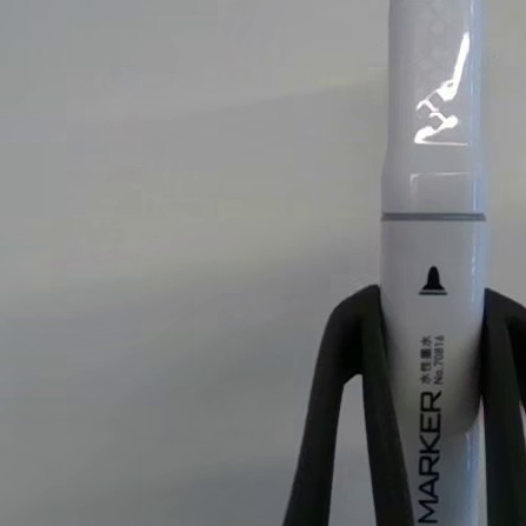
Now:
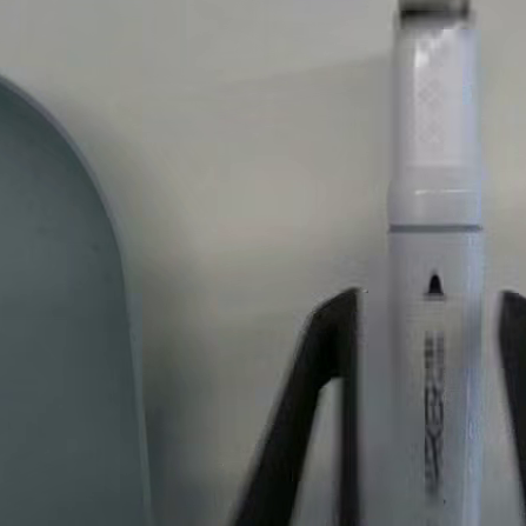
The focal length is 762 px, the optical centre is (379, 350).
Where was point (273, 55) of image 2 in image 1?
out of view
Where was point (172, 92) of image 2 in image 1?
out of view
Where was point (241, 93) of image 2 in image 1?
out of view
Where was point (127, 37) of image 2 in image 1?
out of view
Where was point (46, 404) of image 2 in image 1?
out of view
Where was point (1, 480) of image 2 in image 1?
out of view
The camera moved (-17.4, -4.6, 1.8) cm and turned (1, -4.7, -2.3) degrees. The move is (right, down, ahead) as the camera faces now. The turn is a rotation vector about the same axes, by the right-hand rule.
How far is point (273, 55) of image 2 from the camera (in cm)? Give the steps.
In image 1: out of view, so can't triangulate
Depth ≈ 15.6 cm
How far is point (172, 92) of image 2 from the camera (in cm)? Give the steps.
In image 1: out of view, so can't triangulate
Depth ≈ 15.6 cm
